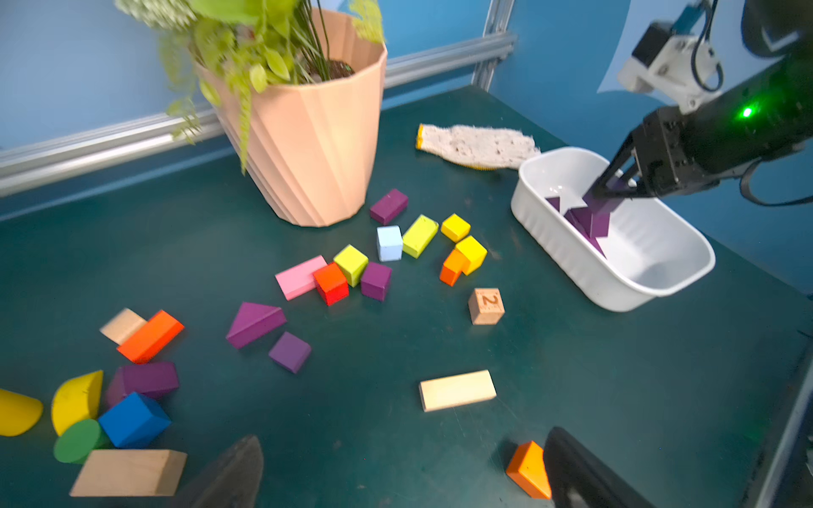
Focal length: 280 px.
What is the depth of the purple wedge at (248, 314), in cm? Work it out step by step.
Physical size ~ 3.8 cm
Edge pixels: (242, 303), (261, 336)
Apparent size = sqrt((261 - 242)**2 + (336 - 303)**2) = 38 px
Distance from the camera = focal length * physical size / apparent size = 280 * 3.8 / 38 = 28.0 cm
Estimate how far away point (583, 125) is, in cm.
57.1
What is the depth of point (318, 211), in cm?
36.9
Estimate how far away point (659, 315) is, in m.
0.374
